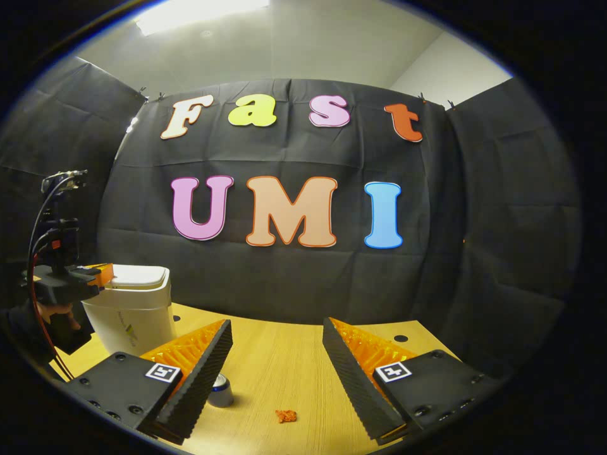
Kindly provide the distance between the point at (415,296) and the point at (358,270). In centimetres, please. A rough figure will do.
About 34 cm, straight-line.

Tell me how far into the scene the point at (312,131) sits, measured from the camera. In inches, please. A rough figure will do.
Close to 36 in.

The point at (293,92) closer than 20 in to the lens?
nope

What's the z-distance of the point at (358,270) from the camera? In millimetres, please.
839 mm.

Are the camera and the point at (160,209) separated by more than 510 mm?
yep

